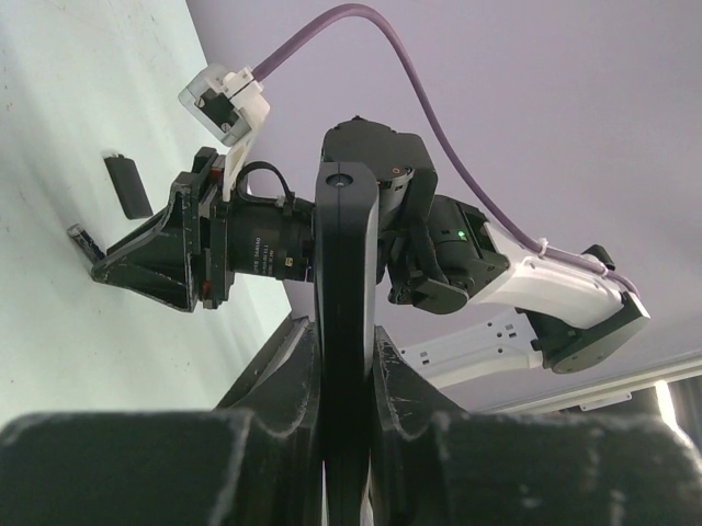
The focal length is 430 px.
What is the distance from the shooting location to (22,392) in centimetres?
23.6

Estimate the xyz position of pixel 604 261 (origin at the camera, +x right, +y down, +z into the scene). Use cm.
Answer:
(25.6, -0.5, 43.6)

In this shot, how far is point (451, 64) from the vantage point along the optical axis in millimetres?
762

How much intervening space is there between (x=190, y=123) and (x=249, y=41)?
0.965ft

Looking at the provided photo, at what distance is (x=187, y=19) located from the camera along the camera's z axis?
2.259 ft

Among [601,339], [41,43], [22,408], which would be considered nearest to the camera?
[22,408]

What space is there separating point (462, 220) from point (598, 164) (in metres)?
0.597

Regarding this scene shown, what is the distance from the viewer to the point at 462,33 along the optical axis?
75.2cm

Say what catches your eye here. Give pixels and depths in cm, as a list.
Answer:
- remote [348,275]: 8.6 cm

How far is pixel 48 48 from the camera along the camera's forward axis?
34.3 centimetres

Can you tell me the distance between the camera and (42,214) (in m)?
0.286

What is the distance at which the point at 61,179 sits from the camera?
31.4 cm

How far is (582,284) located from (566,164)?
479 mm

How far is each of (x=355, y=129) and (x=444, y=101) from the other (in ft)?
1.933

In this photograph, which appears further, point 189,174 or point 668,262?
point 668,262

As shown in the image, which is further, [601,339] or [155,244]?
[601,339]

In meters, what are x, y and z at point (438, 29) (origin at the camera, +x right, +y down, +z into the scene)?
(0.148, -0.421, 0.753)

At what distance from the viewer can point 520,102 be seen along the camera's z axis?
30.16 inches
